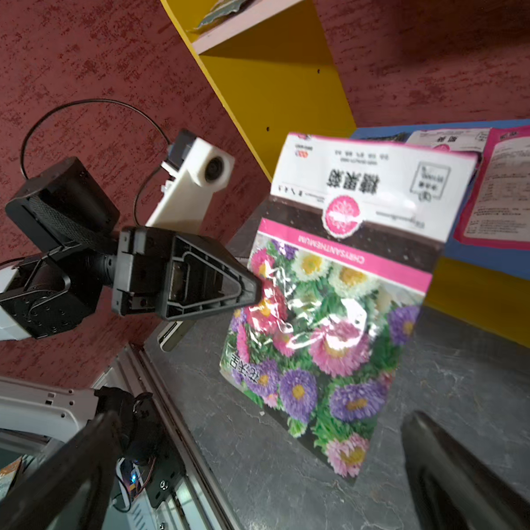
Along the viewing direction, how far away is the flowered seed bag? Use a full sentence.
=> The camera's distance to the flowered seed bag comes out to 16.9 cm.
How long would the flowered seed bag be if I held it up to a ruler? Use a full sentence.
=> End to end, the flowered seed bag spans about 16.7 cm.
